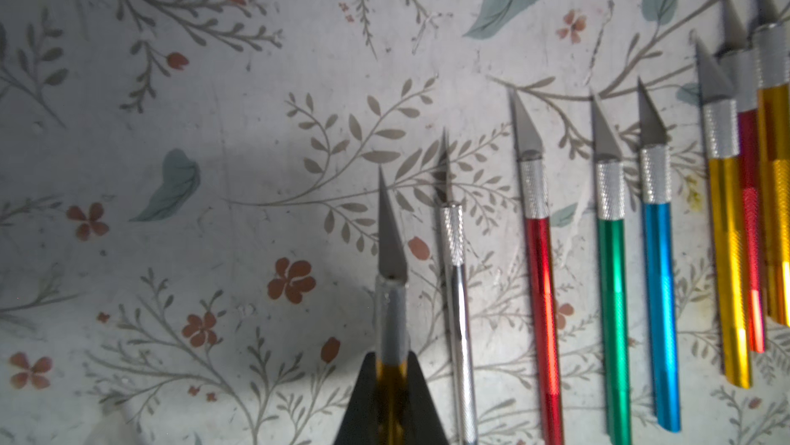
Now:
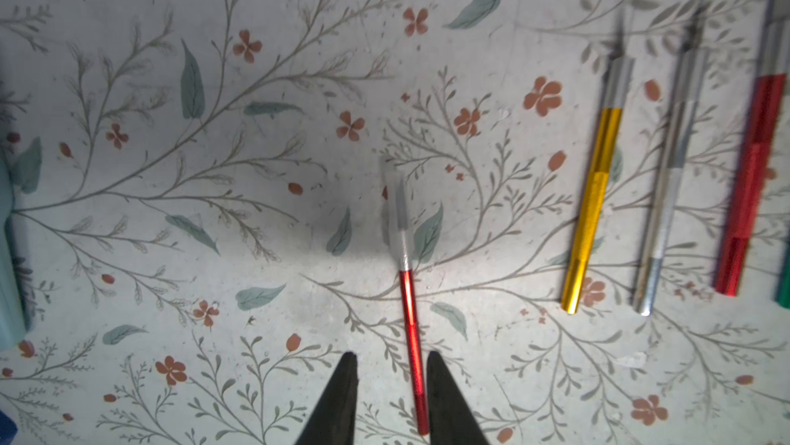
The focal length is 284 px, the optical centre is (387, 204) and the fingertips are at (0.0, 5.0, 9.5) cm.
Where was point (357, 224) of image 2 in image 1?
out of view
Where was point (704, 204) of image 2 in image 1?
[510, 357]
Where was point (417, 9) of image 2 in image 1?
[86, 204]
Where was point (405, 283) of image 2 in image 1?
out of view
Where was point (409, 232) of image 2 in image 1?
out of view
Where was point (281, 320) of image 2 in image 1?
out of view
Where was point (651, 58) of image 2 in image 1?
[408, 212]
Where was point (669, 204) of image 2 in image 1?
[466, 376]
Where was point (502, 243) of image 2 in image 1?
out of view
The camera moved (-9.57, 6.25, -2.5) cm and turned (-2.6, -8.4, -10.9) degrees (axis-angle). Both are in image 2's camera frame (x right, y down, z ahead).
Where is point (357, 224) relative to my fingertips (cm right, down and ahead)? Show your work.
Match in image 1: out of view, so can't triangulate
Depth ≈ 14.9 cm
Right of the camera = (x − centre x) × depth / focal length = (357 − 387) × 14.9 / 284 = -1.6 cm
Down from the camera = (y − centre y) × depth / focal length = (224 − 204) × 14.9 / 284 = 1.0 cm
From the fingertips = (right, down, depth) − fingertips = (-1.6, 1.0, 14.9) − (0.0, 5.0, 9.5) = (-1.6, -4.0, 5.4) cm
Would the fingertips close on that exact spot? no
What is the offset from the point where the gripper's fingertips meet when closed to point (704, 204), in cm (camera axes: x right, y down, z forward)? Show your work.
Match in image 1: (510, 357)
Lens distortion: small
With the camera's turn undone = (510, 357) rotated by (2.6, 8.4, 10.9) degrees = (526, 376)
Disparity in x = 526 − 704 = -178 px
Pixels from centre = 526 − 387 = 139 px
Depth = (focal length × move right − pixels from centre × move ahead) / disparity = (284 × (-9.57) − 139 × (-2.5)) / (-178) = (-2717.88 − (-347.5)) / (-178) = -2370.38 / (-178) = 13.3 cm
Right of the camera = (x − centre x) × depth / focal length = (704 − 387) × 13.3 / 284 = 14.8 cm
Down from the camera = (y − centre y) × depth / focal length = (204 − 204) × 13.3 / 284 = 0.0 cm
From the fingertips = (right, down, depth) − fingertips = (14.8, 0.0, 13.3) − (0.0, 5.0, 9.5) = (14.8, -5.0, 3.8) cm
Would the fingertips close on that exact spot? no
